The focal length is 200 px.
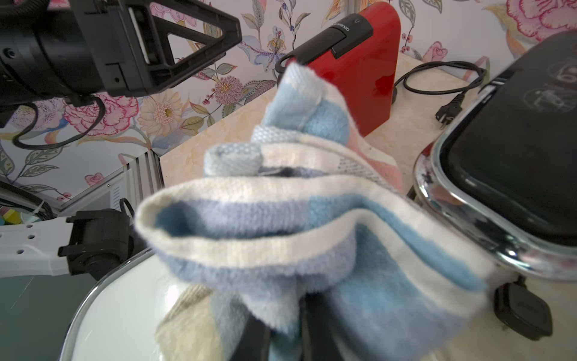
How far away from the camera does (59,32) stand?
13.1 centimetres

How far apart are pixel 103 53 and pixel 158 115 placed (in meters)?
0.51

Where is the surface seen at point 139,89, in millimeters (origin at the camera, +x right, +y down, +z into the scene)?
(-92, -50, 131)

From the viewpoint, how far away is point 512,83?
0.471ft

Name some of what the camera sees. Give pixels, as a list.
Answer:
- blurred cloth (312,218)

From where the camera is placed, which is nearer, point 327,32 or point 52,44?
point 52,44

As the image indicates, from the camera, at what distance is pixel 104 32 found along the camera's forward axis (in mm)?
119

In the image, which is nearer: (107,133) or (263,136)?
(263,136)

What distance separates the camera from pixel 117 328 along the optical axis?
13.7 centimetres

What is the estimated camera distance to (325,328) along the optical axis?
0.06 metres

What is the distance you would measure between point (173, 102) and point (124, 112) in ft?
0.40

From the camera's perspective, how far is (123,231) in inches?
12.48

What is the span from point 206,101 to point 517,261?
660 millimetres

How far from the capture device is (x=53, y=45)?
0.427 feet

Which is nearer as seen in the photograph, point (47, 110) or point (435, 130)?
point (435, 130)

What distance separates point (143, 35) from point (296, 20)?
577 millimetres

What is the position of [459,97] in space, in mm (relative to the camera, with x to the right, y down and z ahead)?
(346, -136, 391)

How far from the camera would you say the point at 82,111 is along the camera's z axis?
0.48 meters
